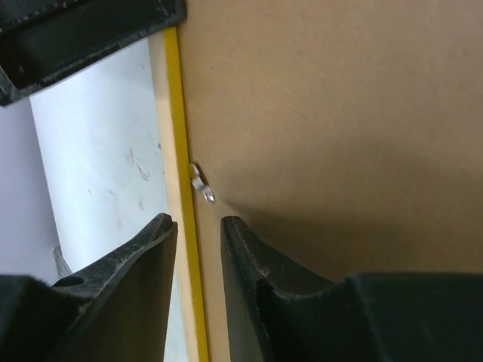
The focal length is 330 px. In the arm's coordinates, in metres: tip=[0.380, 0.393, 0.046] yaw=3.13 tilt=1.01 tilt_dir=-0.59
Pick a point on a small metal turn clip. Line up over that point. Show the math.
Small metal turn clip: pixel (200, 185)
Going straight down, the gripper lands at: (226, 209)
Gap right in the picture ≈ -0.019 m
Gap up in the picture ≈ 0.007 m
Picture right, in the arm's axes = (cos(yaw), sin(yaw)) = (cos(3.13), sin(3.13)) = (-1.000, 0.012)
Picture up, in the arm's axes = (-sin(yaw), cos(yaw)) = (-0.012, -1.000)
Move = gap right × picture right + gap up × picture up = -0.019 × (-1.000, 0.012) + 0.007 × (-0.012, -1.000) = (0.019, -0.007) m
Goal = tip + move = (0.380, 0.393) + (0.019, -0.007) = (0.399, 0.386) m
Length of the move = √(0.019² + (-0.007)²) = 0.02025 m
Lined up before moving (within 0.02 m)? 0.02025 ≥ 0.02, so no
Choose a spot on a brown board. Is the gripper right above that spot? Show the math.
Brown board: pixel (355, 97)
Going straight down, the gripper lands at: (226, 209)
Gap right in the picture ≈ 0.055 m
Gap up in the picture ≈ 0.060 m
Picture right, in the arm's axes = (cos(yaw), sin(yaw)) = (cos(3.13), sin(3.13)) = (-1.000, 0.012)
Picture up, in the arm's axes = (-sin(yaw), cos(yaw)) = (-0.012, -1.000)
Move = gap right × picture right + gap up × picture up = 0.055 × (-1.000, 0.012) + 0.060 × (-0.012, -1.000) = (-0.056, -0.059) m
Goal = tip + move = (0.380, 0.393) + (-0.056, -0.059) = (0.324, 0.334) m
Length of the move = √((-0.056)² + (-0.059)²) = 0.081 m
Lined up (within 0.02 m)? 0.081 ≥ 0.02, so no
